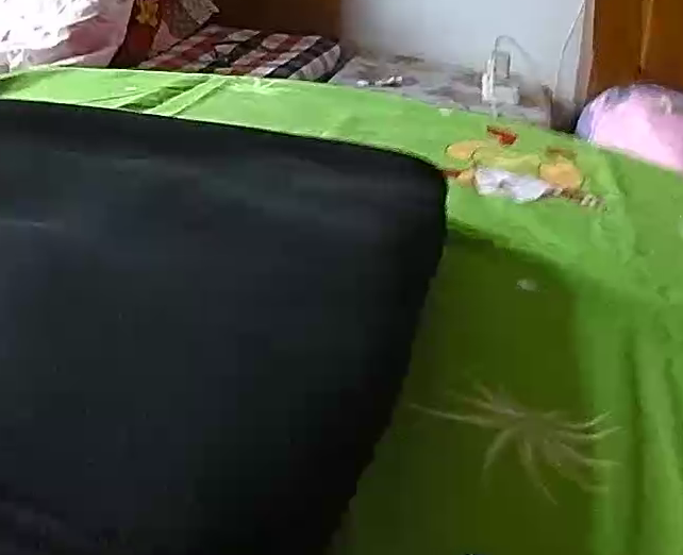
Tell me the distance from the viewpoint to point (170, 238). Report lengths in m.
around 0.196 m
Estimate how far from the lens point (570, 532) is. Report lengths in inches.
around 7.1 in
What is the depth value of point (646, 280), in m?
around 0.324 m
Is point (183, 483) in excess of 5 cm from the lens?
yes
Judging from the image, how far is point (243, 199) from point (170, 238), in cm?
around 3.9 cm
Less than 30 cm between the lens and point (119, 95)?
no
